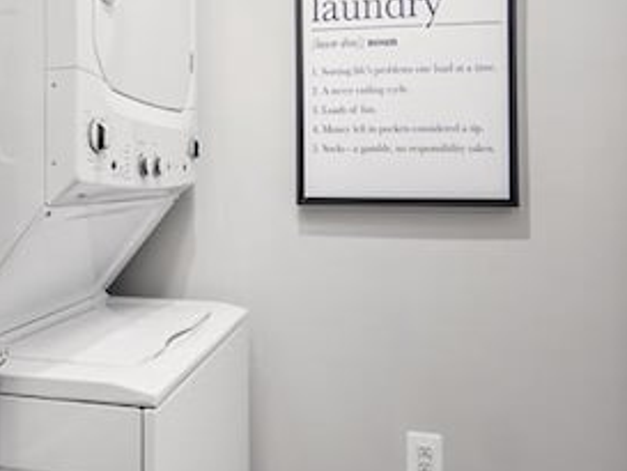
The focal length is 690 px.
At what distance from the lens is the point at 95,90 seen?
4.28 feet

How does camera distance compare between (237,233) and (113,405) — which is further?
(237,233)

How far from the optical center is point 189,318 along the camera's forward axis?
190 centimetres

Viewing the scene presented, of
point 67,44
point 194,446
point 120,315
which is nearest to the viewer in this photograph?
point 67,44

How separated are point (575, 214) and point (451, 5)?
2.22 ft

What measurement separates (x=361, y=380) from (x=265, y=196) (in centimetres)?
62

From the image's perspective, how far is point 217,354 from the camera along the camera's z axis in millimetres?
1721

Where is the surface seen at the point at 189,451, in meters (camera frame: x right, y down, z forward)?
(-0.27, 0.46, 1.49)

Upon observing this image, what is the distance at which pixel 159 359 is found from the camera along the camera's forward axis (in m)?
1.48

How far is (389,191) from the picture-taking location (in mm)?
2064

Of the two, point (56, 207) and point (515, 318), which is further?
point (515, 318)

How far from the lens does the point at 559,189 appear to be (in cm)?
203

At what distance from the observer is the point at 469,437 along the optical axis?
212 cm

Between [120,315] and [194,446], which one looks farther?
[120,315]

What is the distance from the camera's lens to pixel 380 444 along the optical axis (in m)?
2.15

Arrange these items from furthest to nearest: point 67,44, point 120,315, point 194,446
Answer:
point 120,315, point 194,446, point 67,44

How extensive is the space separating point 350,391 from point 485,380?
385 millimetres

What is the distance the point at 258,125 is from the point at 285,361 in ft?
2.40

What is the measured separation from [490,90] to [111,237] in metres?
1.13

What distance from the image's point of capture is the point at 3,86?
4.10 feet

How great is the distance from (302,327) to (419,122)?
0.70m

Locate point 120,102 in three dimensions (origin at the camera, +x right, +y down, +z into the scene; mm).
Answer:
(-419, -289, 1434)

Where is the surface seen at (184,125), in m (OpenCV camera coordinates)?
(-0.37, -0.31, 1.90)
